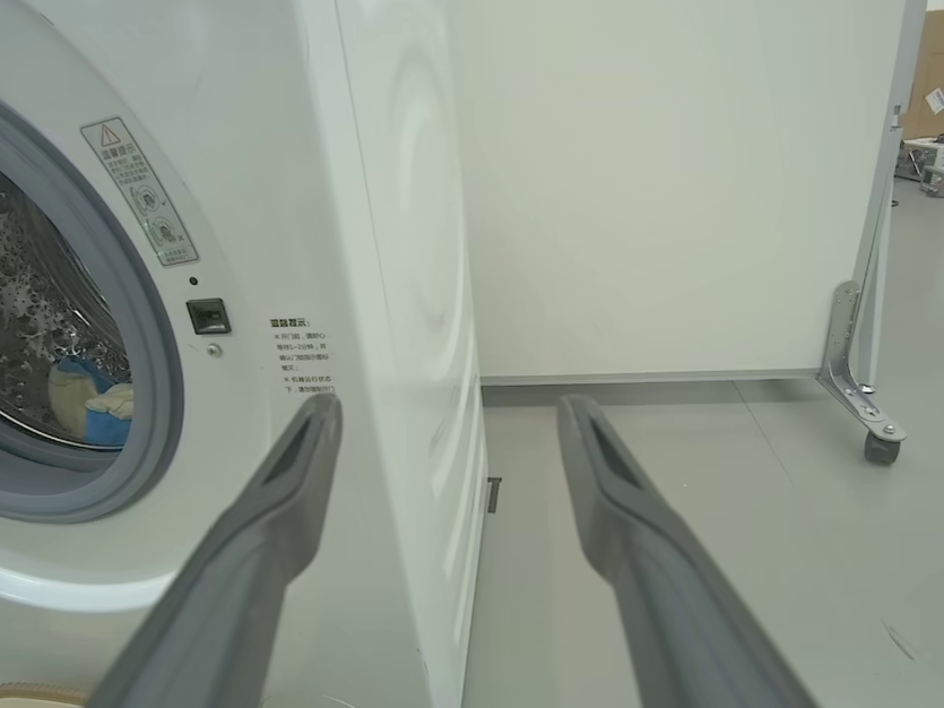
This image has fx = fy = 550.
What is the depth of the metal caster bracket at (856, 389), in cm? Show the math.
Actual size: about 26.1 cm
Opposite edges: (832, 310), (879, 462)
Size in pixels = sqrt((879 - 832)^2 + (462 - 310)^2) = 159 px
Distance from the camera = focal length * actual size / size in pixels = 550 * 26.1 / 159 = 90.3 cm
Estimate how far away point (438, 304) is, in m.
0.490
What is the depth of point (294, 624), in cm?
42.0
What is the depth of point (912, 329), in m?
1.212
